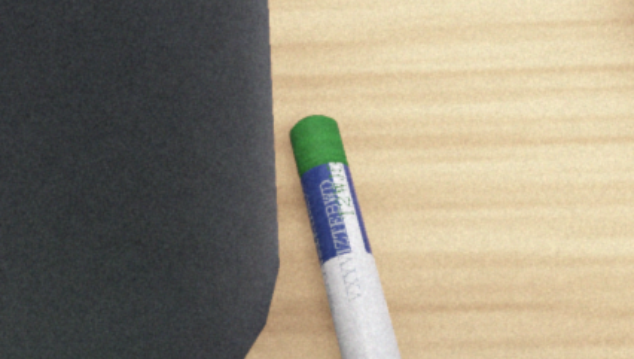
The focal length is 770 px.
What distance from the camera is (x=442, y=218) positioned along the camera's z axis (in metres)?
0.124

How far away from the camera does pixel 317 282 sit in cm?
11.8

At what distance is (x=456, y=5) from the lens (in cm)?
14.4

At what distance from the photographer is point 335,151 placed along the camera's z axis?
12.0cm

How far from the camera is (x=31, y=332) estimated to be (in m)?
0.059

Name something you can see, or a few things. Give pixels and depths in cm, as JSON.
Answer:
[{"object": "pen", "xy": [371, 358], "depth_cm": 10.4}]

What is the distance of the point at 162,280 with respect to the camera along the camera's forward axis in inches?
2.68
